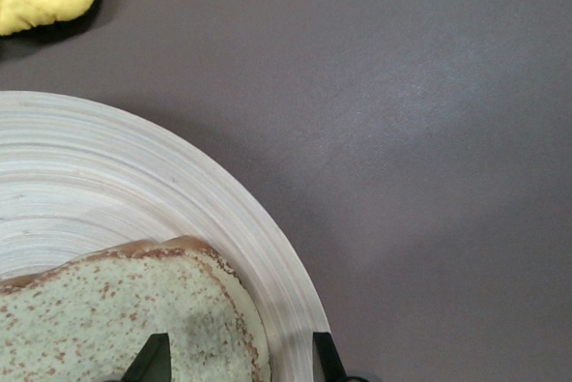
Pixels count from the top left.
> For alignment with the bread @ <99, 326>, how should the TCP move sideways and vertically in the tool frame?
7 centimetres to the left, then 0 centimetres up
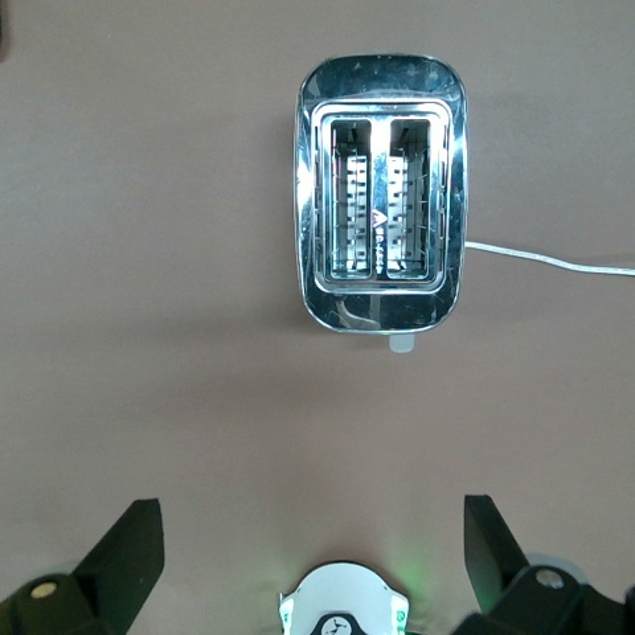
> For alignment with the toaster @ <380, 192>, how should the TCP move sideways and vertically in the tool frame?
4 centimetres to the right, then 14 centimetres up
